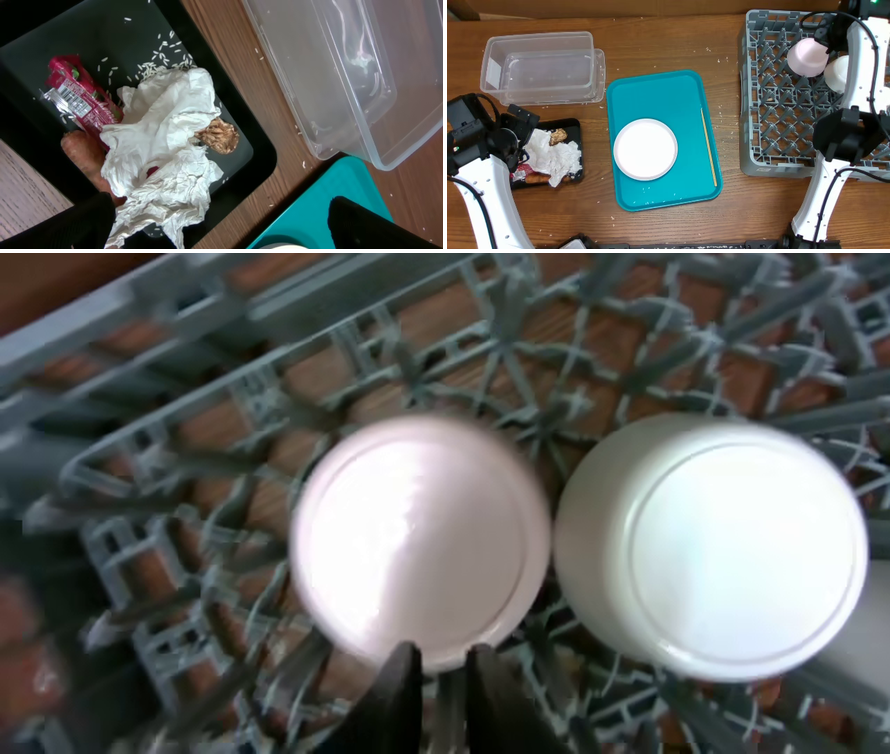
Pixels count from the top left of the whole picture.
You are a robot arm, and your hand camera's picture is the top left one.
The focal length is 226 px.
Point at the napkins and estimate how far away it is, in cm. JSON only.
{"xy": [166, 144], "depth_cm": 22.5}
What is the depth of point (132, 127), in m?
0.181
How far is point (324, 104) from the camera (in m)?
0.250
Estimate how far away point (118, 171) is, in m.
0.196
